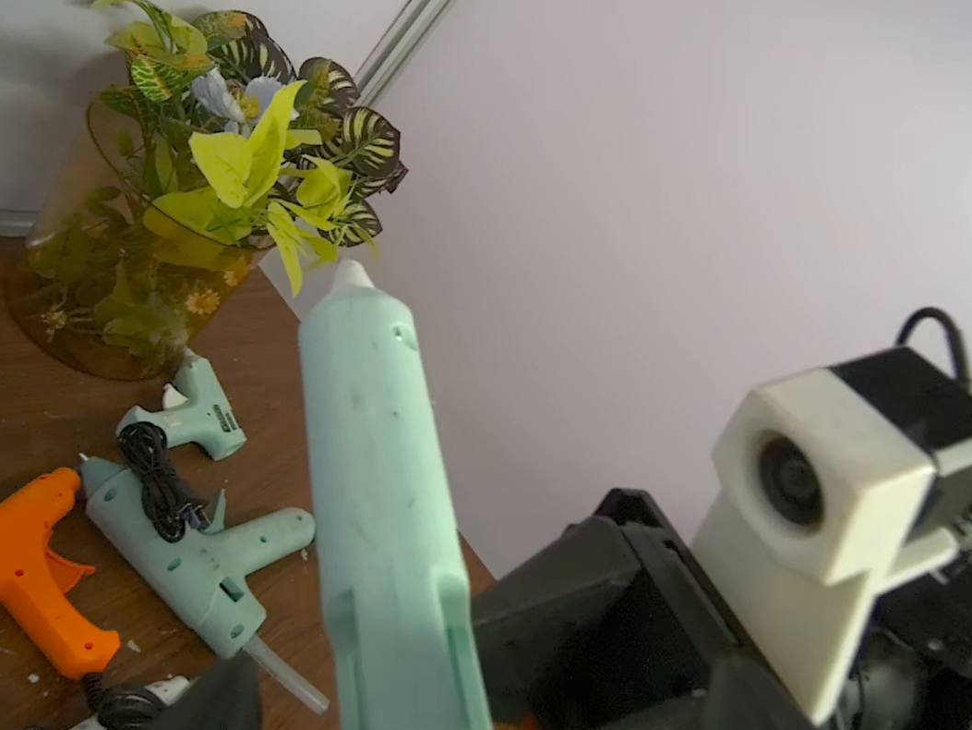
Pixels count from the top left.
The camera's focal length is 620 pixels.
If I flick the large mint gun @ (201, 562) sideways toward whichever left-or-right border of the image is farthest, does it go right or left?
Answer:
Right.
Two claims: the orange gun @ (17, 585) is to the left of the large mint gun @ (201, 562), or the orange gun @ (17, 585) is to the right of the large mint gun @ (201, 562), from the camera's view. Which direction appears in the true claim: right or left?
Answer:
Left.
